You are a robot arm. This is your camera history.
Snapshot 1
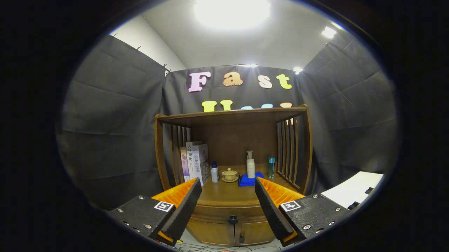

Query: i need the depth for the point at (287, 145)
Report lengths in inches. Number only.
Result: 20.1
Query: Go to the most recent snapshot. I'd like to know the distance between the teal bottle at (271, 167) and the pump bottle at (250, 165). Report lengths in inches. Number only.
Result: 4.7
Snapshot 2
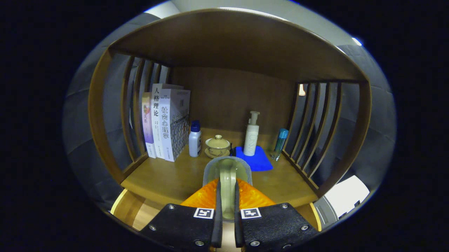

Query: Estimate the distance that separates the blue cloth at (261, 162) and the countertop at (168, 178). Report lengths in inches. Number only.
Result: 11.4
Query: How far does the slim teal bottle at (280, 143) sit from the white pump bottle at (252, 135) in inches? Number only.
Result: 4.7
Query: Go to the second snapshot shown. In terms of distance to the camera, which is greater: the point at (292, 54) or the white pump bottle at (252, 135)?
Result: white pump bottle at (252, 135)
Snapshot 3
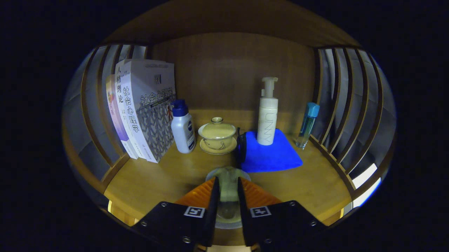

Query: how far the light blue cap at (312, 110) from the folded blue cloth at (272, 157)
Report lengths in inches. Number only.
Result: 6.3
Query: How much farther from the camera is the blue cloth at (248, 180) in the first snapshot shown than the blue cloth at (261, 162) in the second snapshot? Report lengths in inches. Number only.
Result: 6.9
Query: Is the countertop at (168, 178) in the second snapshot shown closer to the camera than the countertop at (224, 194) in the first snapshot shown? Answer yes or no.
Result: yes
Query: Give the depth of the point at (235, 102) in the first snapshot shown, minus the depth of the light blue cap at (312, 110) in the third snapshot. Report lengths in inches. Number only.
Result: 37.8
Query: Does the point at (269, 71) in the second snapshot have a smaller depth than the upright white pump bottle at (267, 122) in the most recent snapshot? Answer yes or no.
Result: no
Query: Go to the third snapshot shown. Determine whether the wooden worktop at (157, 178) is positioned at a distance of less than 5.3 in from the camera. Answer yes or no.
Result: no
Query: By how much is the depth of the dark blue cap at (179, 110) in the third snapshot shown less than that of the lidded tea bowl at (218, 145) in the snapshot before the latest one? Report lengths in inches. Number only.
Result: 6.0
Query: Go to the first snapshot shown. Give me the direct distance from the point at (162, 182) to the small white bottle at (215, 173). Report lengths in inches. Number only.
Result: 11.2
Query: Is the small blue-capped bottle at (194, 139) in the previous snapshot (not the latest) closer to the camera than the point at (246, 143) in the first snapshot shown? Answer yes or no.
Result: yes
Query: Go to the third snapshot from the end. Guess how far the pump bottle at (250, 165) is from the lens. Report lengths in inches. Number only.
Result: 23.0
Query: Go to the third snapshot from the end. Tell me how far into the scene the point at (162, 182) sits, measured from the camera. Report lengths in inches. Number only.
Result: 13.4
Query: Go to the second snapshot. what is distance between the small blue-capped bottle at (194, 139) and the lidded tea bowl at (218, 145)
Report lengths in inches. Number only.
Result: 2.9
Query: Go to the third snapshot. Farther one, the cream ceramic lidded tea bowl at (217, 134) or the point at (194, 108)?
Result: point at (194, 108)
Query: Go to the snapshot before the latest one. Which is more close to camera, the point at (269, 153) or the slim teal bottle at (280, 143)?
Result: slim teal bottle at (280, 143)
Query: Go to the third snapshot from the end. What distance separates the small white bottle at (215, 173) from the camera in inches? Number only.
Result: 22.0
